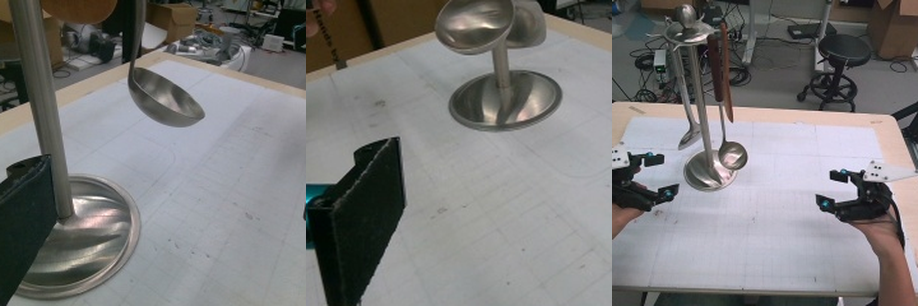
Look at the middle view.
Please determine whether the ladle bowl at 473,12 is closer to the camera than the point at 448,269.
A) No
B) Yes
A) No
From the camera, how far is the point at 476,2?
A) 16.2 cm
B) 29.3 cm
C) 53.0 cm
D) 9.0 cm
B) 29.3 cm
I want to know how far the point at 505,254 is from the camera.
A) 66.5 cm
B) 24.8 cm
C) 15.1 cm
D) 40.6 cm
B) 24.8 cm
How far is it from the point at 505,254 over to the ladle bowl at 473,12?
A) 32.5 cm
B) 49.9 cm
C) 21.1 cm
C) 21.1 cm
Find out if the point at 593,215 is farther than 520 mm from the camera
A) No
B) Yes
A) No
